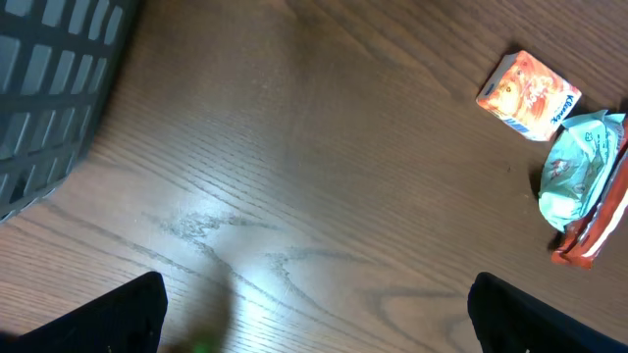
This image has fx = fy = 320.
The tool-frame vertical offset from the gripper line to the orange box located at 528,96 comes out to 1.2 cm up.
Measured left/right from the fingertips, the teal packet located at 585,150 sits 25.4 cm to the right.
Moving straight along its axis, the tool tip reaches the level of the orange box located at 528,96 after 21.6 cm.
To be level with the teal packet located at 585,150, the gripper must still advance 20.8 cm.
